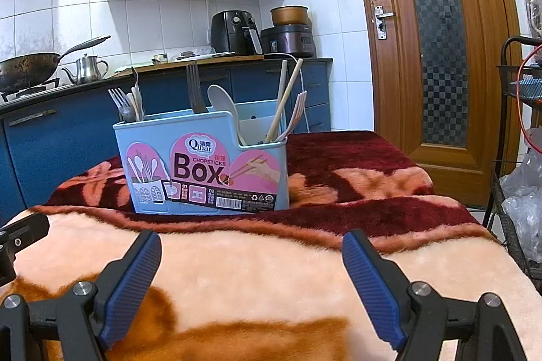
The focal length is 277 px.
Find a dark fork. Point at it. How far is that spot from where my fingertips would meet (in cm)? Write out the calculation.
Where the fingertips would meet: at (252, 235), depth ≈ 12.9 cm
Dark fork: at (196, 87), depth ≈ 26.0 cm
Forward = object depth - fingertip depth = 26.0 - 12.9 = 13.1 cm
Right of the fingertips ≈ -5.4 cm
Down from the fingertips ≈ -10.6 cm
Distance = √(forward² + right² + down²) = √(13.1² + (-5.4)² + (-10.6)²) = 17.7 cm
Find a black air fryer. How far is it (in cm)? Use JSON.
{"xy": [234, 31], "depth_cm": 127.9}
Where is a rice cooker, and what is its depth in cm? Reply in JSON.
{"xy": [290, 33], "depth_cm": 142.2}
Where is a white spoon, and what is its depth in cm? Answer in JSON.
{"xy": [222, 103], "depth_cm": 29.9}
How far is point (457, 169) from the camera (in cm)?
113.2
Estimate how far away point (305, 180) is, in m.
0.35
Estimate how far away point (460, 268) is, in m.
0.15
